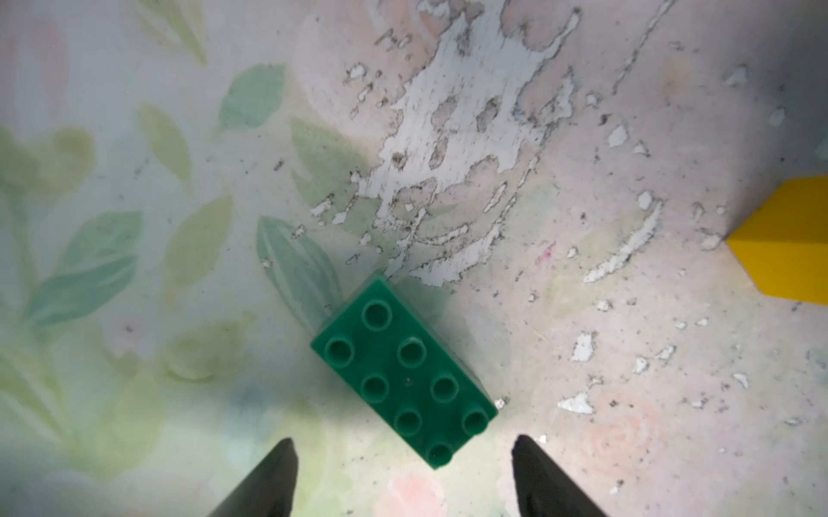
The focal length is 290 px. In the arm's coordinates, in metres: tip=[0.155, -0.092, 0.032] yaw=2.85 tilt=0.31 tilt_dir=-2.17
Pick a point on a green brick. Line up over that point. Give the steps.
Green brick: pixel (403, 381)
Where the gripper would land: (404, 440)
Offset right in the image: about 0.000 m
Offset up in the image: about 0.019 m
Image right, in the arm's axes = (cos(yaw), sin(yaw)) = (cos(2.85), sin(2.85)) = (-0.958, 0.287)
Image up, in the arm's axes = (-sin(yaw), cos(yaw)) = (-0.287, -0.958)
Move = offset right * image right + offset up * image up = 0.000 * (-0.958, 0.287) + 0.019 * (-0.287, -0.958) = (-0.005, -0.018) m
New position = tip + move = (0.155, -0.092) + (-0.005, -0.018) = (0.150, -0.110) m
Distance to move = sqrt((-0.005)^2 + (-0.018)^2) = 0.019 m
Lined up before moving (within 0.02 m)? 0.019 < 0.02, so yes
